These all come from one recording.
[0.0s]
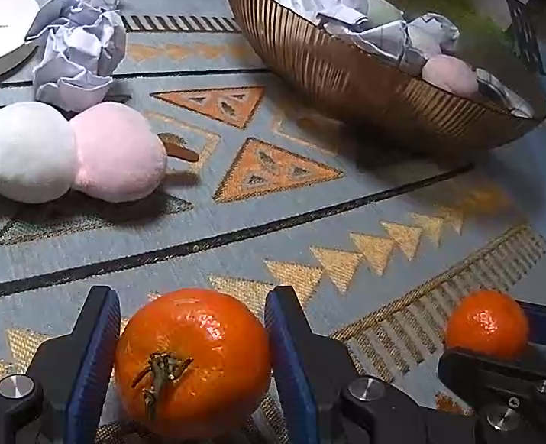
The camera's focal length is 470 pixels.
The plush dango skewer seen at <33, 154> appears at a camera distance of 15.8 centimeters.
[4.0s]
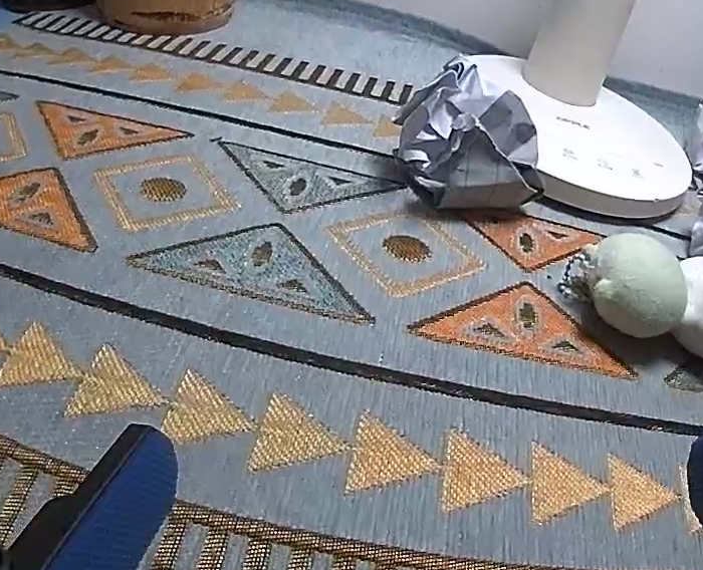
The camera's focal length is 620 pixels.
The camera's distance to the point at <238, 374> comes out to 18.1 centimeters.
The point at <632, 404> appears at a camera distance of 19.8 centimeters.
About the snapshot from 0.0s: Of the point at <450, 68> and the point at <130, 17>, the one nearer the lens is the point at <450, 68>.
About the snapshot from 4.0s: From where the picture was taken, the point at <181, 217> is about 22.8 centimeters away.
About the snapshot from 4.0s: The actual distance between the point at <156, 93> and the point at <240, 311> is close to 15.3 centimeters.
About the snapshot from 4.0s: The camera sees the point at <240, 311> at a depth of 19.9 centimeters.
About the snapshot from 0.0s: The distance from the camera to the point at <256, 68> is 32.5 centimeters.
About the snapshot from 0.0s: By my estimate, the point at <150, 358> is 10.1 centimeters from the camera.
